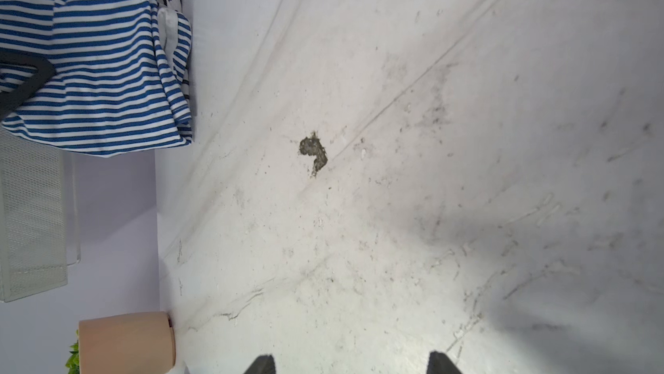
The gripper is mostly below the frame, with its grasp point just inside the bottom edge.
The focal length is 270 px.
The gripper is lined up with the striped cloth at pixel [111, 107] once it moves 291 millimeters to the left and 50 millimeters up.
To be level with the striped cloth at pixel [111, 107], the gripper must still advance 293 millimeters.
